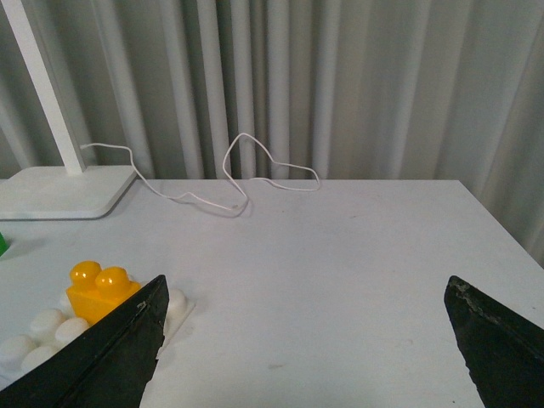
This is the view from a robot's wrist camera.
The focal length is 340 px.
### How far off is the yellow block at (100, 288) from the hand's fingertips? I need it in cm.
24.3

